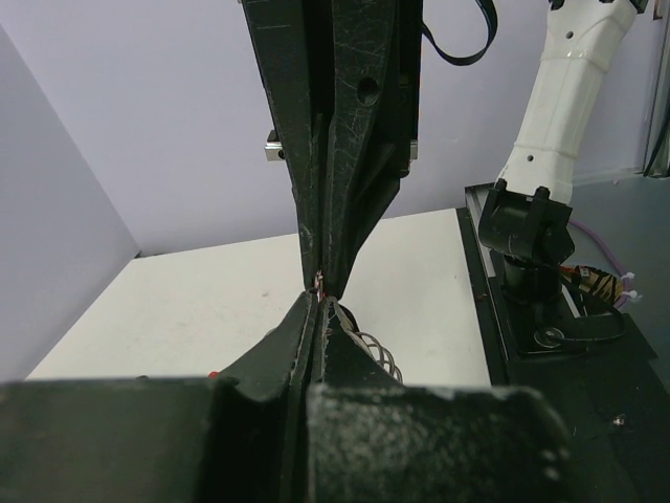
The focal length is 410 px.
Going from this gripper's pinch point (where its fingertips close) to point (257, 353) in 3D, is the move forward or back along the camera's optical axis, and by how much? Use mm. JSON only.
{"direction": "back", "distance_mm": 59}

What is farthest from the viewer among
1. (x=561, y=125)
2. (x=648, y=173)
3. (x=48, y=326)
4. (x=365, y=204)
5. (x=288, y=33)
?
(x=48, y=326)

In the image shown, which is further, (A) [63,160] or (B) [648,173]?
(A) [63,160]

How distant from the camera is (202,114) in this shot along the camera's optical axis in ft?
2.468

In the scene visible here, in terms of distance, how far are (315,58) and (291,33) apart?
0.012 m

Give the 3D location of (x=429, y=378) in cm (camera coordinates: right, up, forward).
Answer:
(10.9, -13.7, 46.0)

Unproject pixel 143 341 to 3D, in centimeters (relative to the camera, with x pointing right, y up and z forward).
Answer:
(-30.0, -13.5, 65.1)

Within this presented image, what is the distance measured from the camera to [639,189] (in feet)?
2.100

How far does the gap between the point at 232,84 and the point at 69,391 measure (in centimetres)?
76.2

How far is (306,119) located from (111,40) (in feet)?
2.383

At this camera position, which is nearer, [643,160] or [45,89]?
[643,160]

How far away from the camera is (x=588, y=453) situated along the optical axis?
1.135 ft

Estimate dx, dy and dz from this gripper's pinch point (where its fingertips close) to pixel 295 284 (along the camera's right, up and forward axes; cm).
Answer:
(-5.5, -2.9, 51.9)

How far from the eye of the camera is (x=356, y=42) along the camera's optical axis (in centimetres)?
14.6

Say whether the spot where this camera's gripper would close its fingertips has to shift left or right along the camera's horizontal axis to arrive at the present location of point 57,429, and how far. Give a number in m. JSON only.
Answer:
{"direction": "left", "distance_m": 0.016}

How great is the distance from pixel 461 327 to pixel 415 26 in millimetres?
410

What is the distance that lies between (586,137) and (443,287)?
0.370 m

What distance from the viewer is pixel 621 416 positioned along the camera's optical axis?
0.367 meters

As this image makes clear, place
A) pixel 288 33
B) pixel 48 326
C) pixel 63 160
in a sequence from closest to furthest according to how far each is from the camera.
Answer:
pixel 288 33
pixel 48 326
pixel 63 160

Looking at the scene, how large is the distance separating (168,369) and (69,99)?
55.9 centimetres

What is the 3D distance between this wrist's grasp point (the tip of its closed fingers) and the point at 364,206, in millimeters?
55

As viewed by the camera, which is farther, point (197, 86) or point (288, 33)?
point (197, 86)

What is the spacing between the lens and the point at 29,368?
67.5 cm

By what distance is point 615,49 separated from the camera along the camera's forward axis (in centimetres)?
38.7

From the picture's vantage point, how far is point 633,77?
0.615 metres

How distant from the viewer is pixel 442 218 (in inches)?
28.32

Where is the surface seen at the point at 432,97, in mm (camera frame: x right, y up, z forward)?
(166, 263, 681)
